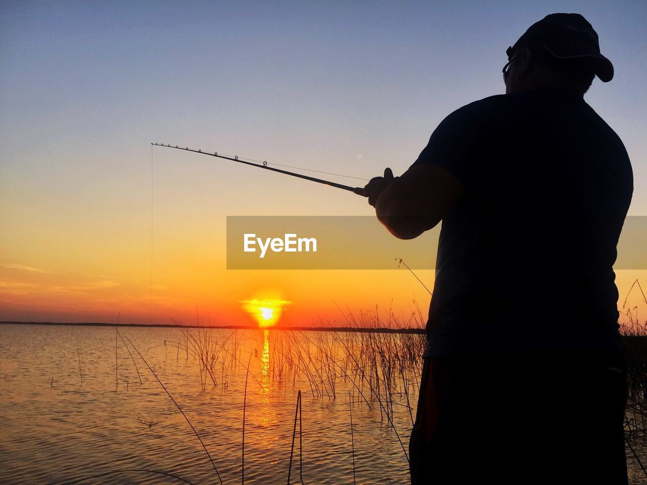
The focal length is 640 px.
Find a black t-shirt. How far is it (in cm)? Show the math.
Pixel: (529, 226)
Edges: (515, 350), (543, 90)
Apparent size = sqrt((543 - 515)^2 + (350 - 90)^2) = 262 px
Real size: about 60.9 cm
Depth = focal length * real size / apparent size = 640 * 60.9 / 262 = 148.8 cm
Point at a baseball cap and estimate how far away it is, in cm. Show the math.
Pixel: (568, 41)
Edges: (533, 24), (612, 65)
Apparent size = sqrt((612 - 533)^2 + (65 - 24)^2) = 89 px
Real size: about 23.5 cm
Depth = focal length * real size / apparent size = 640 * 23.5 / 89 = 169.0 cm
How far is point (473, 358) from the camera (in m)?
1.421
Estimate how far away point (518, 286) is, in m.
1.417
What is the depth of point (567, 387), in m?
1.404
